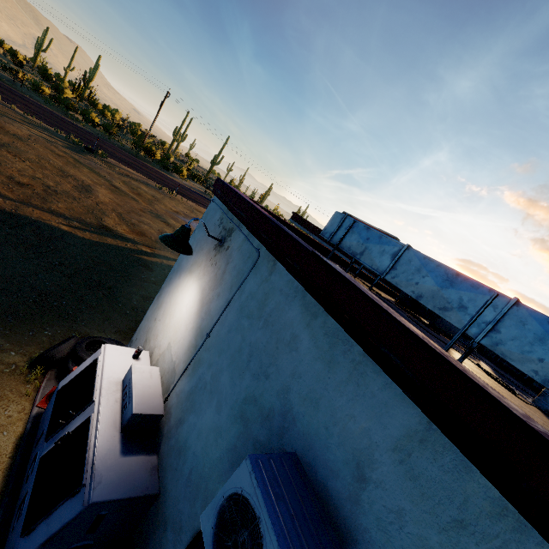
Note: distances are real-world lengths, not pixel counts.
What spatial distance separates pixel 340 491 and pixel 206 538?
775mm

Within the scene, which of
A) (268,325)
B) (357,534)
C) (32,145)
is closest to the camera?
(357,534)

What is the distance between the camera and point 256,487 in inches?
53.9

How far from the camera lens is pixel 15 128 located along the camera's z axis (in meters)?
15.5

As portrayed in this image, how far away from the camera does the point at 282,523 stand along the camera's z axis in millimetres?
1267

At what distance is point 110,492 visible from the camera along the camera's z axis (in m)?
2.46

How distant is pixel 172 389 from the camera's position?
325cm

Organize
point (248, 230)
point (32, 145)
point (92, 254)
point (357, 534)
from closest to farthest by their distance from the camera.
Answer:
point (357, 534) < point (248, 230) < point (92, 254) < point (32, 145)

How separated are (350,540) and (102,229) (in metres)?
12.6

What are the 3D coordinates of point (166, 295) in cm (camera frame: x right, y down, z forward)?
(-180, 35, 459)

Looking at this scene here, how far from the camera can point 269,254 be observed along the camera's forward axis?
109 inches

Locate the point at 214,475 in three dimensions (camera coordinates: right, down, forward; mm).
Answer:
(-494, 1642, 2240)

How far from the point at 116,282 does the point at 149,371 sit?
6.02 metres

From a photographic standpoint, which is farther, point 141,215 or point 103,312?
point 141,215

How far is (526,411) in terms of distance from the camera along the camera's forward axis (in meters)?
2.79

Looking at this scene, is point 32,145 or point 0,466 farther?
point 32,145

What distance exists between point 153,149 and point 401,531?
4206cm

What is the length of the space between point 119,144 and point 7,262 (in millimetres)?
30845

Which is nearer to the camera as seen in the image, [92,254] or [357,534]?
[357,534]

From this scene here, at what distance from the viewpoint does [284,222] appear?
5.07m

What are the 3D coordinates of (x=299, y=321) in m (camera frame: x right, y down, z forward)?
(0.20, 0.36, 2.13)

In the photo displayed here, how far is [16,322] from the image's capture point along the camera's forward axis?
5.34 m

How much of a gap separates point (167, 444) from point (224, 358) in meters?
1.20
